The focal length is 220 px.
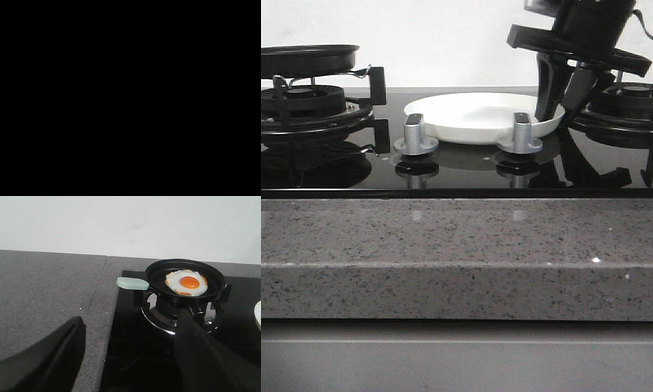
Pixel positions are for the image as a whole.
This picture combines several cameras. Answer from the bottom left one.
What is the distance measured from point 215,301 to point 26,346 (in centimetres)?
40.4

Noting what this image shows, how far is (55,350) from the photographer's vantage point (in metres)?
0.084

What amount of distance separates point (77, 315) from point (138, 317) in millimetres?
132

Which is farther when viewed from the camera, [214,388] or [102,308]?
[102,308]

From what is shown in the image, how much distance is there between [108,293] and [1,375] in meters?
0.496

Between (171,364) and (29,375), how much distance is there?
343mm

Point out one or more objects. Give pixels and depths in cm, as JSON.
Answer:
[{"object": "fried egg", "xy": [187, 282], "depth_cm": 45.8}, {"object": "black pan", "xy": [159, 272], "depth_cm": 50.0}]

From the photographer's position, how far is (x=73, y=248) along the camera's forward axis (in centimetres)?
73.3

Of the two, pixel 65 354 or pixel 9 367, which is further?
pixel 65 354

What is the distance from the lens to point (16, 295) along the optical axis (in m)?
0.543

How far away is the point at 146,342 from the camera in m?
0.423

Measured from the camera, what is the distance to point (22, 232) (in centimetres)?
71.2

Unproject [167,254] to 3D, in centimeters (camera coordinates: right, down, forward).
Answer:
(12.5, -13.2, 72.5)

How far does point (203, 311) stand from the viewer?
1.404ft

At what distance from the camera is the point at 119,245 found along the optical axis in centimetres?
71.7

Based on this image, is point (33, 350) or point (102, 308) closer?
point (33, 350)

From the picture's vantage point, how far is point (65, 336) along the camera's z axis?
94 mm

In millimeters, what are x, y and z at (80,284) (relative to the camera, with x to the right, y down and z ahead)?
(-133, -25, 590)
